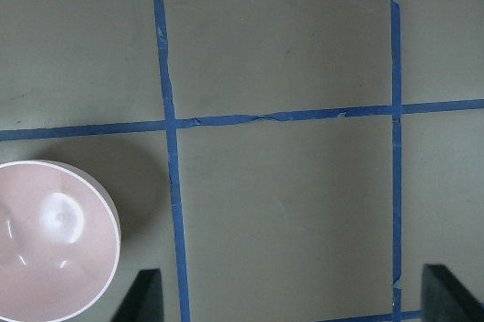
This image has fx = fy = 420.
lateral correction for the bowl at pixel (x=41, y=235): left
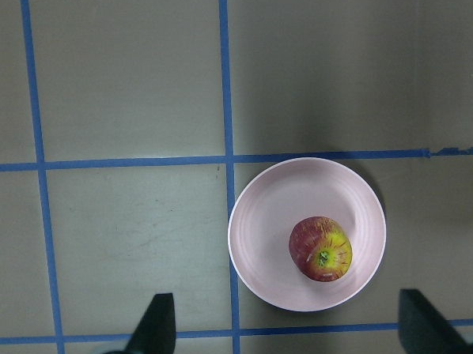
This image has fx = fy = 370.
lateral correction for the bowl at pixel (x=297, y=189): right
